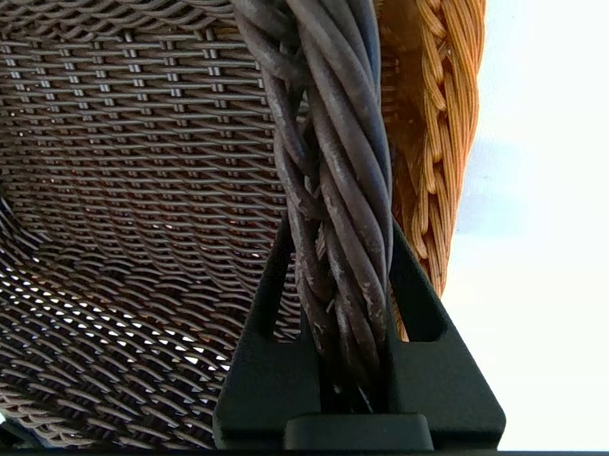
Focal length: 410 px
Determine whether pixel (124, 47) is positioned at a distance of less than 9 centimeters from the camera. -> No.
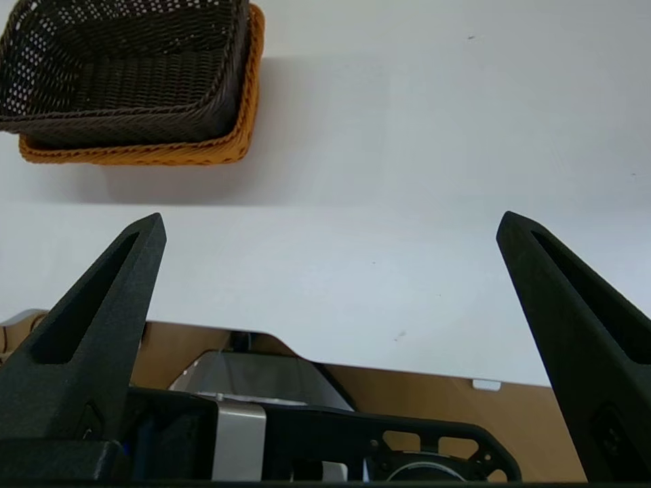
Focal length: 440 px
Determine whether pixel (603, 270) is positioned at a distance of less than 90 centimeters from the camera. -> Yes.
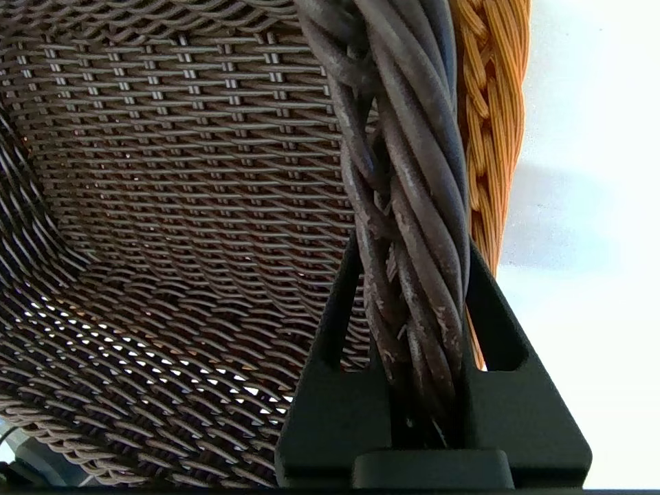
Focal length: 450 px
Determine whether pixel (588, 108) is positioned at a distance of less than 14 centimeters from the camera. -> No.
